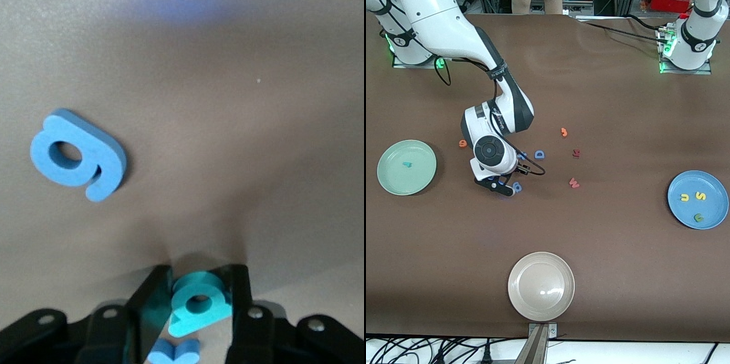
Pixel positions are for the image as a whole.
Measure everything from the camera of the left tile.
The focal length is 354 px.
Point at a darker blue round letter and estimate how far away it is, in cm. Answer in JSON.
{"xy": [77, 160], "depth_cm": 13.1}
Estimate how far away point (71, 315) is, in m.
0.162
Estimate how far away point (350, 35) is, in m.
0.123
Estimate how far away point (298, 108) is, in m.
0.132
